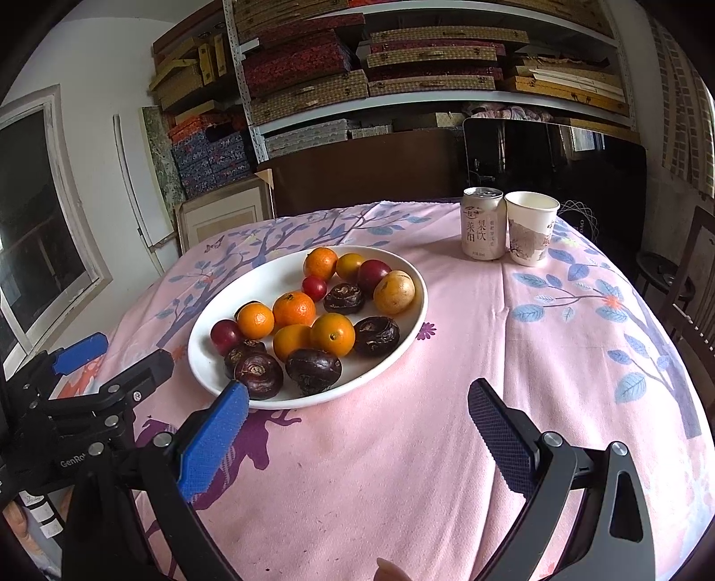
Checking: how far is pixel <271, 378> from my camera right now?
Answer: approx. 206 mm
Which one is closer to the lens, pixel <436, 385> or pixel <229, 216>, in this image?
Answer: pixel <436, 385>
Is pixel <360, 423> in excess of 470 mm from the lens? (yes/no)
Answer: no
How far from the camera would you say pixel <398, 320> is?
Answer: approx. 262 mm
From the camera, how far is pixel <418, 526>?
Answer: approx. 123 mm
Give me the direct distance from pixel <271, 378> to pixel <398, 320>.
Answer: approx. 129 mm
